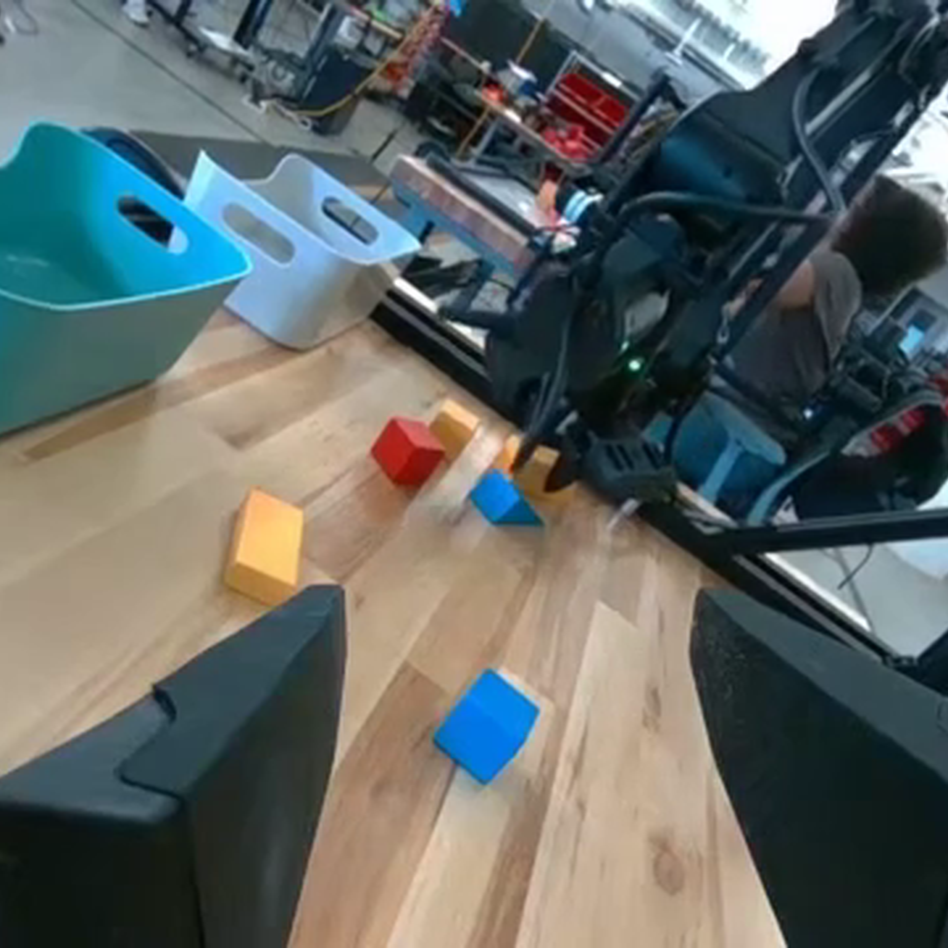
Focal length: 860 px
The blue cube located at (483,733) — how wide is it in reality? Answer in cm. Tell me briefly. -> roughly 3.0 cm
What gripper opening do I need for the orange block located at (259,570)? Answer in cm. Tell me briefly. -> Probably around 3.0 cm.
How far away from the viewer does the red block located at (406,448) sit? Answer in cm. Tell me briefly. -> That's 53.2 cm.
